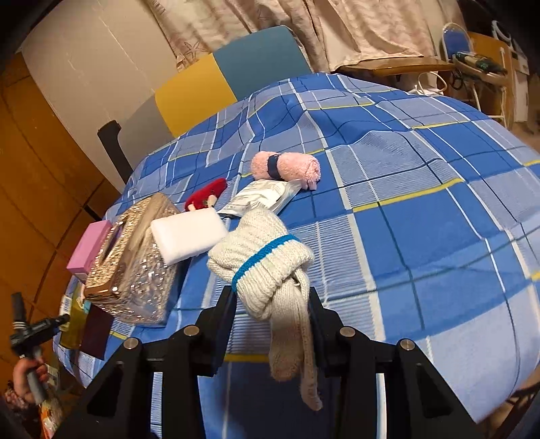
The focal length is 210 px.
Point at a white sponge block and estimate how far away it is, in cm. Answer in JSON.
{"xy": [189, 236], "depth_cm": 23.9}
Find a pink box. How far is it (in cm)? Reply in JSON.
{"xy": [89, 245], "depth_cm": 23.8}
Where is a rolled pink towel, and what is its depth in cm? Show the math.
Location: (287, 165)
Edge pixels: (283, 181), (289, 152)
Span in the image = √((289 − 283)² + (181 − 152)²) = 30 px
Actual span ≈ 4.2 cm
Distance from the camera = focal length × actual span / span in the image = 210 × 4.2 / 30 = 29.4 cm
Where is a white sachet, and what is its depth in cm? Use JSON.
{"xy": [263, 198], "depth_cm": 26.8}
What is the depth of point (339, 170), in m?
0.283
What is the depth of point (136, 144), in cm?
94.4
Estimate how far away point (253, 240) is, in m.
0.113
